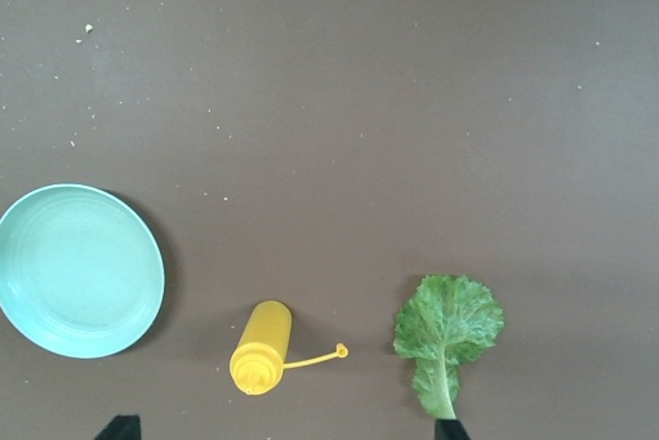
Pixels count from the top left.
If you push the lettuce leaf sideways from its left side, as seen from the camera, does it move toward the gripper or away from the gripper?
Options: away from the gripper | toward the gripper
away from the gripper
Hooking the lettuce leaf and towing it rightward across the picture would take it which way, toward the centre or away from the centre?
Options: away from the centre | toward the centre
away from the centre
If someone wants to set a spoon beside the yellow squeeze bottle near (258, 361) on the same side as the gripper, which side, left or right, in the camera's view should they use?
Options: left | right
right
